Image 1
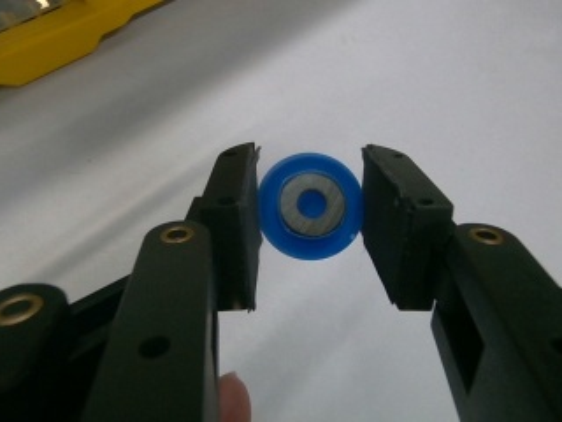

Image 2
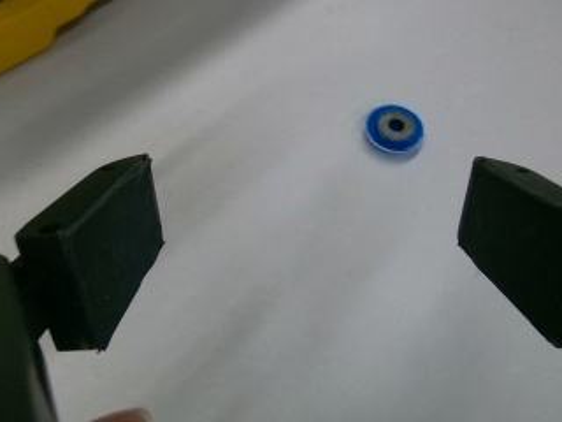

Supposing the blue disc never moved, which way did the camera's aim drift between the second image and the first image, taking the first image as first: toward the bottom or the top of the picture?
the bottom

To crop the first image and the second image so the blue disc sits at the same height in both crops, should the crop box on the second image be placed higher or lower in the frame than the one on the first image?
higher

